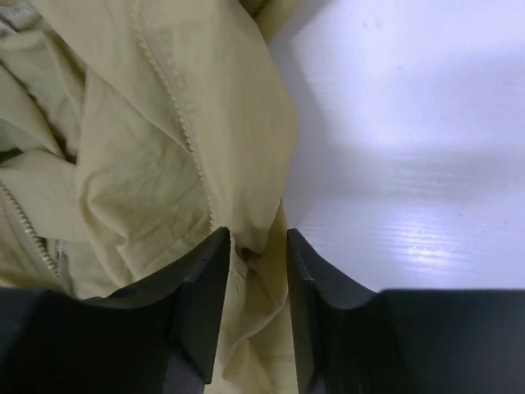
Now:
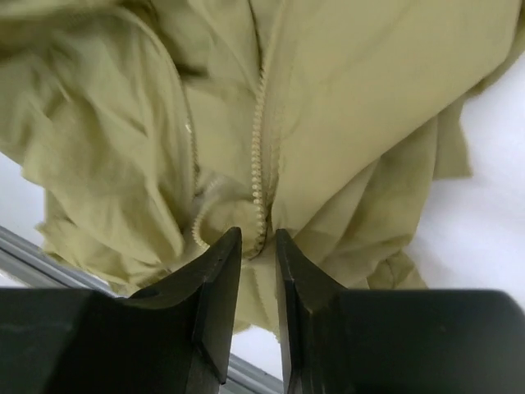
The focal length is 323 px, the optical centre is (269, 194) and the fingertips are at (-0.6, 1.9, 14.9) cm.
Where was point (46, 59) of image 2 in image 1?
out of view
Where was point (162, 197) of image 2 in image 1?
[15, 282]
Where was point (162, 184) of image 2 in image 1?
[6, 271]
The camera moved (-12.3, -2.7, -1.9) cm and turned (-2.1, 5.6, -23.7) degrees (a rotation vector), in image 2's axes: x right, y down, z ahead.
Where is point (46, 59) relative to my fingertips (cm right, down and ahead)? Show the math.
Same point in image 1: out of view, so can't triangulate
Depth: about 22.0 cm
Right of the camera: about -15.5 cm
Down from the camera: about -9.3 cm
Offset = (right, down, depth) - fingertips = (-15.5, -9.3, 22.0) - (-0.6, 1.9, 14.9) = (-14.9, -11.2, 7.1) cm
Between the fingers? no
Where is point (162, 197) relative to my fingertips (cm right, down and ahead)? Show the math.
Same point in image 1: (15, 282)
Lens distortion: small
Without the rotation = (15, 282) rotated by (2.1, -5.6, 23.7) degrees = (-52, 152)
Shift in x = -52 - 162 = -214 px
Pixels from centre = -52 - 269 = -321 px
Depth = (focal length * move right - pixels from centre * move ahead) / shift = (323 * (-12.3) - (-321) * (-1.9)) / (-214) = (-3972.9 - 609.9) / (-214) = -4582.8 / (-214) = 21.4 cm
Right of the camera = (x - centre x) * depth / focal length = (162 - 269) * 21.4 / 323 = -7.1 cm
Down from the camera = (y - centre y) * depth / focal length = (197 - 194) * 21.4 / 323 = 0.2 cm
Offset = (right, down, depth) - fingertips = (-7.1, 0.2, 21.4) - (-0.6, 1.9, 14.9) = (-6.5, -1.7, 6.5) cm
Between the fingers? no
